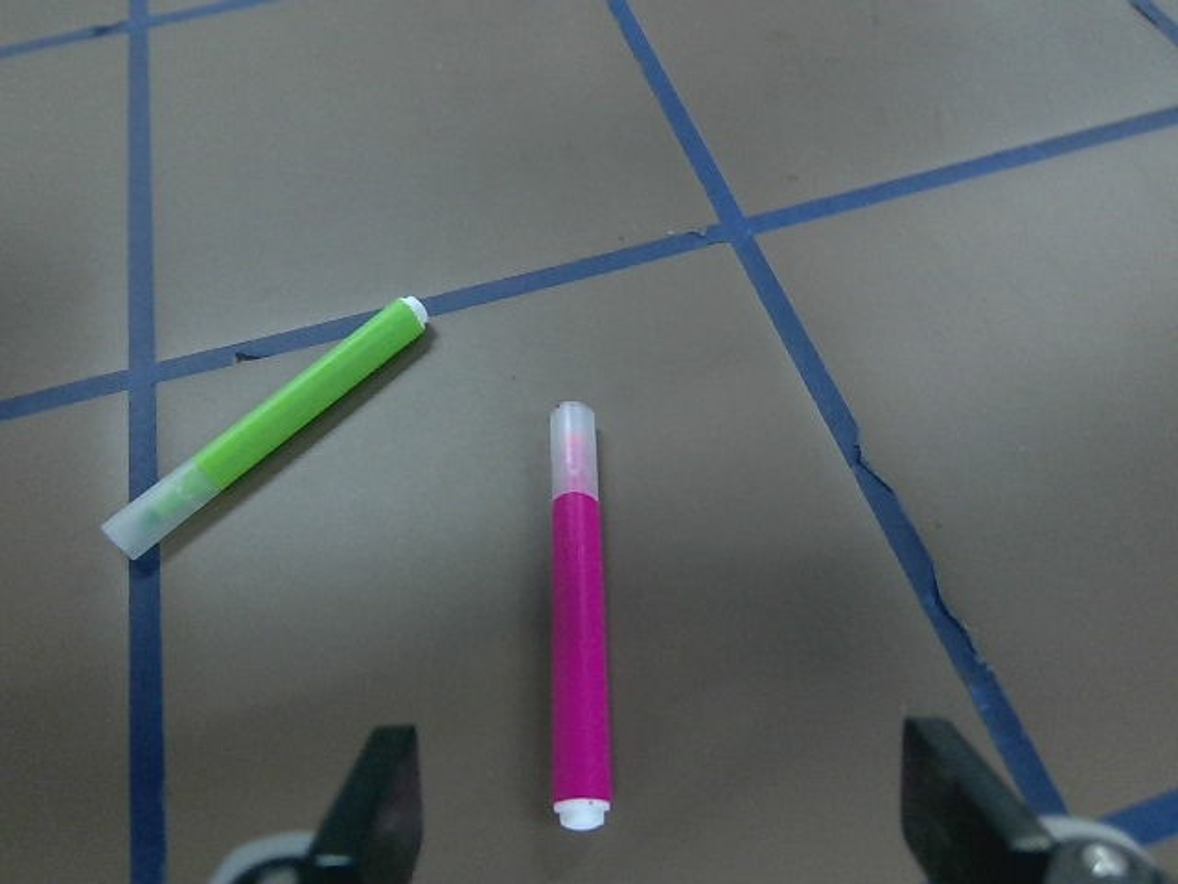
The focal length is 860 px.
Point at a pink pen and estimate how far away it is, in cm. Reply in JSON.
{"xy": [582, 781], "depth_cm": 22.9}
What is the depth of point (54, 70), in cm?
43.1
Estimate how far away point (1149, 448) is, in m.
0.288
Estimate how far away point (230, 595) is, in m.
0.276
